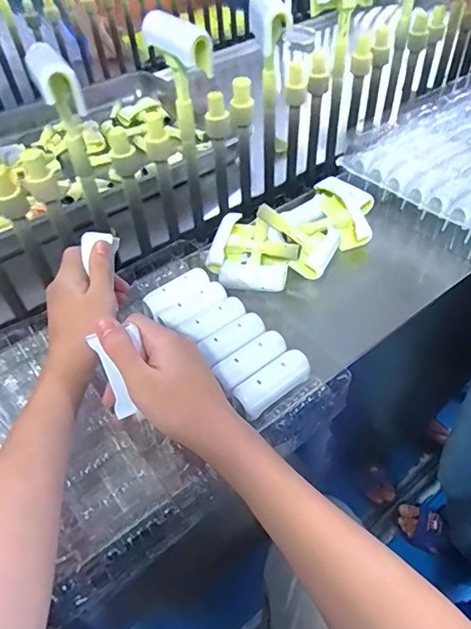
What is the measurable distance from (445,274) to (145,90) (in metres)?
0.703

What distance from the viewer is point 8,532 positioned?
0.927 feet

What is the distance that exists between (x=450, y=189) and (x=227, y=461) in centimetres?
45.0

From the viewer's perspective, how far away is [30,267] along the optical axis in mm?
646

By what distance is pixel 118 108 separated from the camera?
3.035ft

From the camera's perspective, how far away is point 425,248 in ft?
2.041

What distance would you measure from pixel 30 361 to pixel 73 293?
0.104 meters

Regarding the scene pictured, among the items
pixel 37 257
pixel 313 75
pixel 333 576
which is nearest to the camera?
pixel 333 576

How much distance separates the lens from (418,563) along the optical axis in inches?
42.23

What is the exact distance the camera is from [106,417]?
401 mm

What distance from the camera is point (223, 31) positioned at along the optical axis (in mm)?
1173

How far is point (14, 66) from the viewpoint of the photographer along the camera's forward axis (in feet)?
3.107

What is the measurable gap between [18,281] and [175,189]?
0.265m

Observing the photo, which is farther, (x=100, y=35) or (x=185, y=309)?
(x=100, y=35)

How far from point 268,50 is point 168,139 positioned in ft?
0.418

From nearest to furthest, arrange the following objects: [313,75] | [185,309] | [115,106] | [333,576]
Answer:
1. [333,576]
2. [185,309]
3. [313,75]
4. [115,106]

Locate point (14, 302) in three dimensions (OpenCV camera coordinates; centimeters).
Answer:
(-25.4, -1.3, 54.6)

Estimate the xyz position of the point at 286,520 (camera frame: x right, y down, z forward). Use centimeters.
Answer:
(3.5, 14.1, 31.6)

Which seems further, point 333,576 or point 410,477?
point 410,477

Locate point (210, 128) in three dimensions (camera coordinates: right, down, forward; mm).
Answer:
(-27, -197, 507)

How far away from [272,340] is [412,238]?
29.7 cm

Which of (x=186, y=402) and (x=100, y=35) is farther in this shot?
(x=100, y=35)

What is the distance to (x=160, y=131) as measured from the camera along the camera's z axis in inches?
18.73
